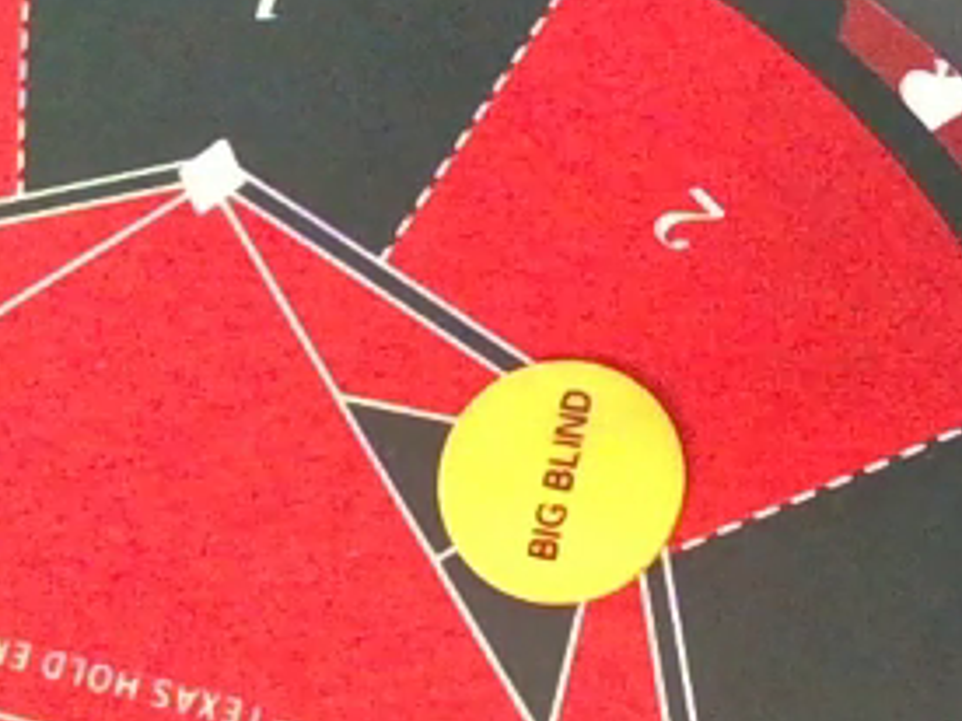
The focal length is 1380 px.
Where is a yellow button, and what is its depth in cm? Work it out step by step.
Location: (564, 467)
Edge pixels: (474, 568), (649, 393)
Apparent size = √((649 − 474)² + (568 − 393)²) = 247 px
Physical size ≈ 4.9 cm
Depth = focal length × physical size ÷ apparent size = 1380 × 4.9 ÷ 247 = 27.4 cm
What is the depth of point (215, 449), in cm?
28.4
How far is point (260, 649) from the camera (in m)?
0.273
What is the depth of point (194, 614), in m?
0.277
